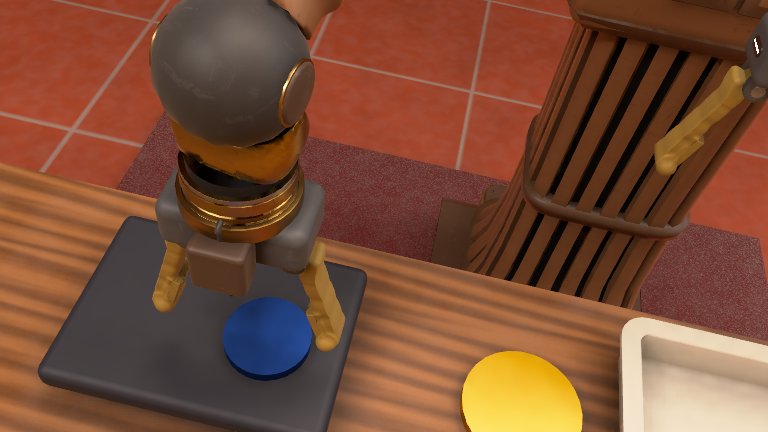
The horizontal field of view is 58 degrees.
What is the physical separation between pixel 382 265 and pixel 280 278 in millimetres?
111

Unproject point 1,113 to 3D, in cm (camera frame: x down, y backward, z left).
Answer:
(-26.8, -180.1, 99.9)

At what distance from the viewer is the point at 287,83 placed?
0.296 metres

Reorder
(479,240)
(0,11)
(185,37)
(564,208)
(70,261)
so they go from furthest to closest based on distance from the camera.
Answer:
(0,11) > (479,240) > (564,208) > (70,261) > (185,37)

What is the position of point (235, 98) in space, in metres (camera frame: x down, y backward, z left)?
(-0.049, -0.288, 0.062)

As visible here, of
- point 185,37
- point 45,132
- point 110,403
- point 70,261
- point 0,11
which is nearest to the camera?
point 185,37

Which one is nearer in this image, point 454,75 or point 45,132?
point 45,132

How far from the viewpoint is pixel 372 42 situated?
2.163 metres

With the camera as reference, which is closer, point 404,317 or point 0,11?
point 404,317

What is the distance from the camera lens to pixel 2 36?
1.991 metres

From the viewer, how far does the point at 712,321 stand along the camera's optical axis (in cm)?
161.0

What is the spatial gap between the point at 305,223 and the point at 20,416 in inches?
12.29

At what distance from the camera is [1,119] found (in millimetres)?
1788

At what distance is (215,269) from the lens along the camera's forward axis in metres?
0.366

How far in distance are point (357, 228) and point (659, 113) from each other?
90.7cm

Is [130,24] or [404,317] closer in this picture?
[404,317]

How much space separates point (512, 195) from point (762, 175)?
114.9 centimetres

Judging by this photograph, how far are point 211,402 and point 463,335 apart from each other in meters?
0.225

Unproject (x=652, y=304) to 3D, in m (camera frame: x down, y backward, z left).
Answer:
(0.208, -1.622, -0.631)

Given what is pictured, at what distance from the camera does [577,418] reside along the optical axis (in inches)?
22.11

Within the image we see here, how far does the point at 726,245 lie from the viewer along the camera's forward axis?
1764 mm

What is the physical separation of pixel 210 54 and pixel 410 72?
6.077 ft

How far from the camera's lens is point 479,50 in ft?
7.211
